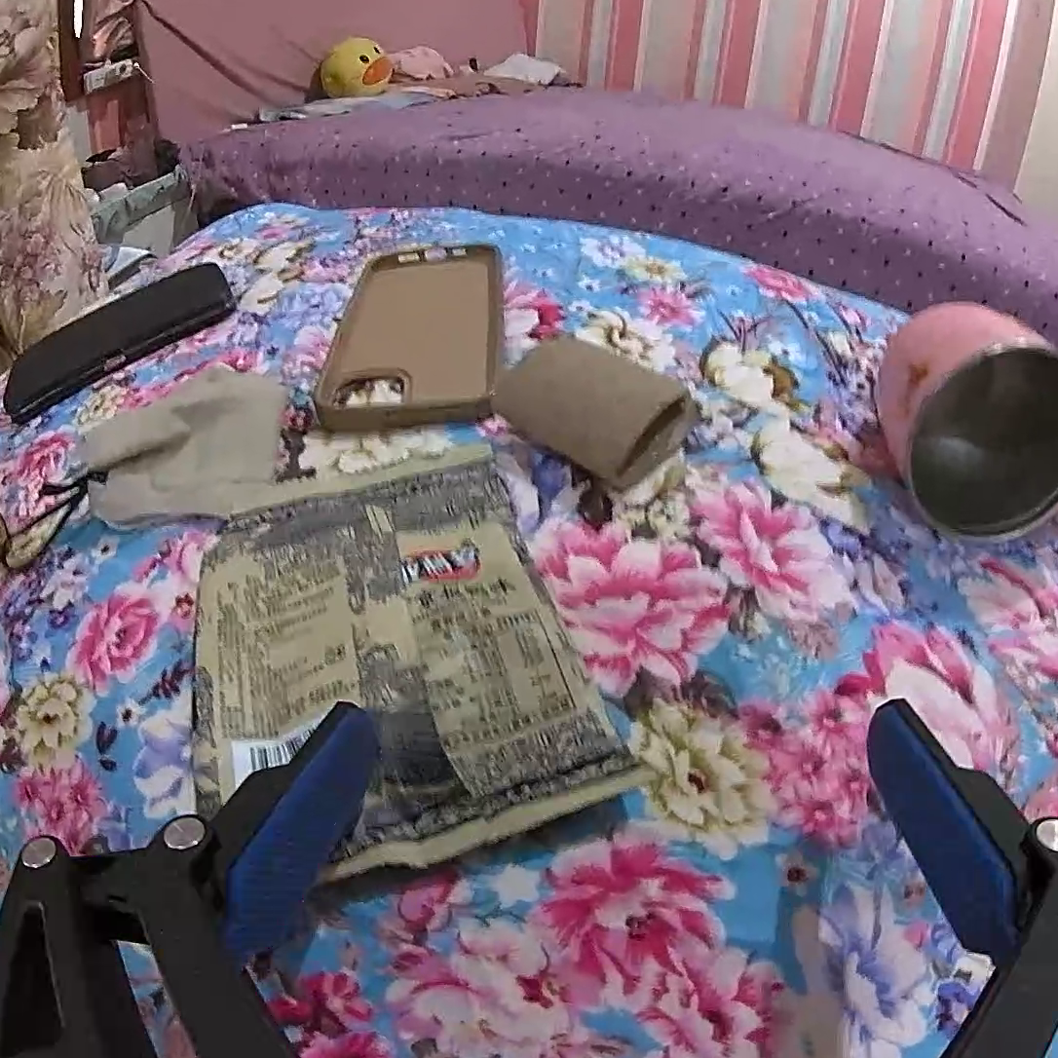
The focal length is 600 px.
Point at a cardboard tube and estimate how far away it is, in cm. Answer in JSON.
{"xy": [597, 408], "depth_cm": 18.4}
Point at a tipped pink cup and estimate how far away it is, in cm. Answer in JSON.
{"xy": [987, 428], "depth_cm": 19.7}
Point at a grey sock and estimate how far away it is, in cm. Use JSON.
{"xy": [178, 452], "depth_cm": 17.0}
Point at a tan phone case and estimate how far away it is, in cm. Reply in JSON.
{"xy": [417, 340], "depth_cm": 24.6}
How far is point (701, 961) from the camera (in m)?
0.097
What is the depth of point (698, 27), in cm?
192.5
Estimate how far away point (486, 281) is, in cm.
28.4
